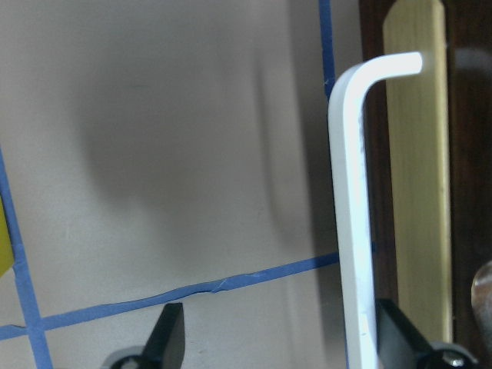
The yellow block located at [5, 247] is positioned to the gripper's left.
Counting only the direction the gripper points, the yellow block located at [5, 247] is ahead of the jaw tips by 3 in.
